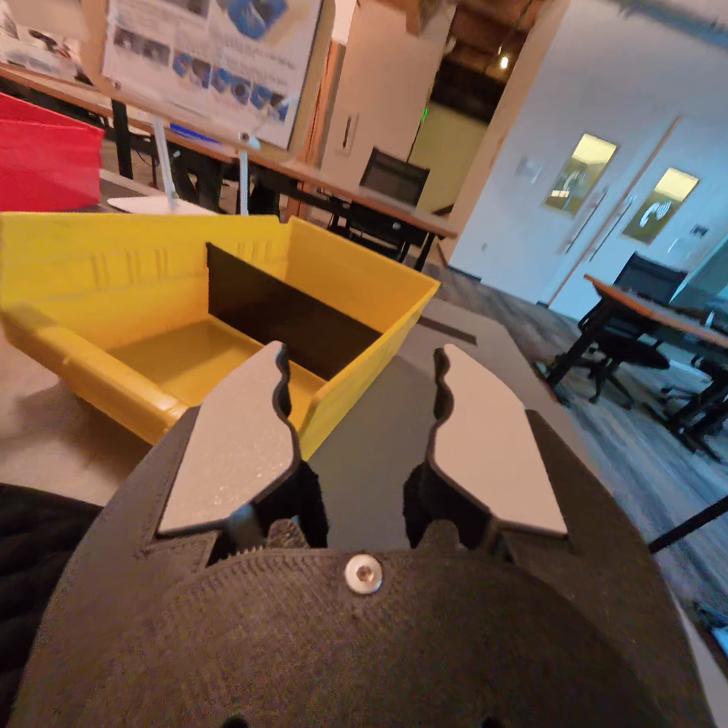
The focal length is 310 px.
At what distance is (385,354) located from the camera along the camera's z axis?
25.4 cm

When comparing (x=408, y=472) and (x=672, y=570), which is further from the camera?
(x=672, y=570)

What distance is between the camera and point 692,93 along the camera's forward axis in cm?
328.0

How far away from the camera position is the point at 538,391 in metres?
0.461

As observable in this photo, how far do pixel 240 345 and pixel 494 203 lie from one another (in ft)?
15.534

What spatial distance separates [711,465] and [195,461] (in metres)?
3.241

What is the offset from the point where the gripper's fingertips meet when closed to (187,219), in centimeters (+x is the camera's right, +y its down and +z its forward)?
(-15.0, -11.5, 11.6)

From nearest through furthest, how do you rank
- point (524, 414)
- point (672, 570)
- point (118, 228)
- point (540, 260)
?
point (524, 414)
point (118, 228)
point (672, 570)
point (540, 260)

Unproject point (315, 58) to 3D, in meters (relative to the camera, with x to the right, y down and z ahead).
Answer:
(-0.068, -0.429, 0.429)

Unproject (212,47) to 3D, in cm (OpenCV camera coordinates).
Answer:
(-21.2, -44.3, 42.7)

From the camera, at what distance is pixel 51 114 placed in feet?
1.380

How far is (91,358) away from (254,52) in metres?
0.504

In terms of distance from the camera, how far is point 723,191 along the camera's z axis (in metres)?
3.674

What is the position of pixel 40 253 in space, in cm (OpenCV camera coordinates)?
(-19.3, -6.6, 18.2)

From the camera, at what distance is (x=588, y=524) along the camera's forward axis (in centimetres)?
6.1

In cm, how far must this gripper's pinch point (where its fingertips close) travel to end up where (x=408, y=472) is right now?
14.5

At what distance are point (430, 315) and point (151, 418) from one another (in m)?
0.496

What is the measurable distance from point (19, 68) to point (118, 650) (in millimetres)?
2994

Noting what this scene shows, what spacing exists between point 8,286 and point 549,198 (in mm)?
5055

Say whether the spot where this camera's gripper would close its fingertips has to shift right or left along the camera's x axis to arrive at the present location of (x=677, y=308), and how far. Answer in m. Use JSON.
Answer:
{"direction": "right", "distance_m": 2.030}

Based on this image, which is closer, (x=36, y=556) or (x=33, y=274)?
(x=36, y=556)

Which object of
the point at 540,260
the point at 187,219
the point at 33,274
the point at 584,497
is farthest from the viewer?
the point at 540,260

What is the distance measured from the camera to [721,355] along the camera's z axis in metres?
1.729

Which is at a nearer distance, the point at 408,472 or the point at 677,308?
the point at 408,472

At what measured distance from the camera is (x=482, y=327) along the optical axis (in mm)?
621

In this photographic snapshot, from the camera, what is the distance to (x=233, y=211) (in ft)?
8.450

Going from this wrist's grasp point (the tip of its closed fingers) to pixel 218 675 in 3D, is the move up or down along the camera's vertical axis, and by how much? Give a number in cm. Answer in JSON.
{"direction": "down", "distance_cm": 4.9}
